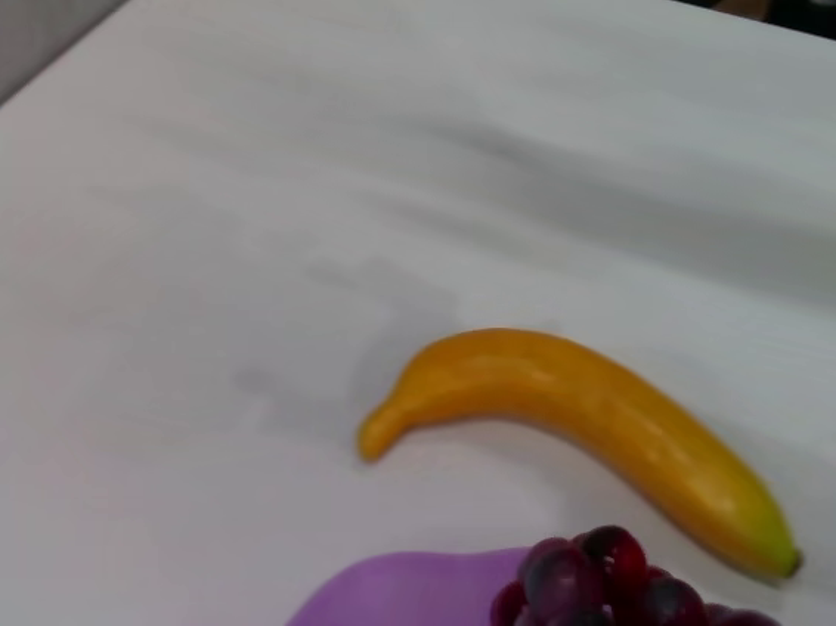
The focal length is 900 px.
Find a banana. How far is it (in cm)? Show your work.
Pixel: (591, 421)
Edges: (397, 379), (768, 489)
Span in pixels = sqrt((768 - 397)^2 + (489 - 379)^2) = 387 px
Real span: about 16.0 cm
Distance = focal length * real span / span in pixels = 900 * 16.0 / 387 = 37.2 cm
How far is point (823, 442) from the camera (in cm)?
40.8
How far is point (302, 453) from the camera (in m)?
0.399
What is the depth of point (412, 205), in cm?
49.8
